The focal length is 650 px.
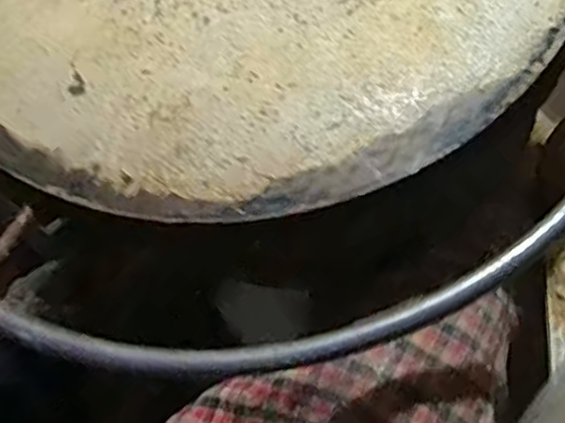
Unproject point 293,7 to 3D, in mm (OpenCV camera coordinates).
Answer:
(9, -176, 550)

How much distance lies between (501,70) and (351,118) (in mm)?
128

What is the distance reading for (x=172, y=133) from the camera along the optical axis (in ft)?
1.76

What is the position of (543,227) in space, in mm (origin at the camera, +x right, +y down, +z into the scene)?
(199, 13, 476)

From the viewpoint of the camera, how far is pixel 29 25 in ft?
1.98

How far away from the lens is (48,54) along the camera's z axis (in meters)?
0.59

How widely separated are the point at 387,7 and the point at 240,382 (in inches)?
12.96

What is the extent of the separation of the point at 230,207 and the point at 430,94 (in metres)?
0.17

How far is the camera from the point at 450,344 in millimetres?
537

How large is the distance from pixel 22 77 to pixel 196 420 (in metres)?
0.31

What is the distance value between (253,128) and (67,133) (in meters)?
0.15

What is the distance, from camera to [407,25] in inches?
20.47

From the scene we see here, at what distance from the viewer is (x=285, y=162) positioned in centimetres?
50.7

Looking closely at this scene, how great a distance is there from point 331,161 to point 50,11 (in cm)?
29.2

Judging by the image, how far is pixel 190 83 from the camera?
1.792 ft

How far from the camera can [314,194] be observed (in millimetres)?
500

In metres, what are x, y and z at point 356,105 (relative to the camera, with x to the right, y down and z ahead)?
(0.059, -0.084, 0.511)

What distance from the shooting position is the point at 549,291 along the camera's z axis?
0.61 meters
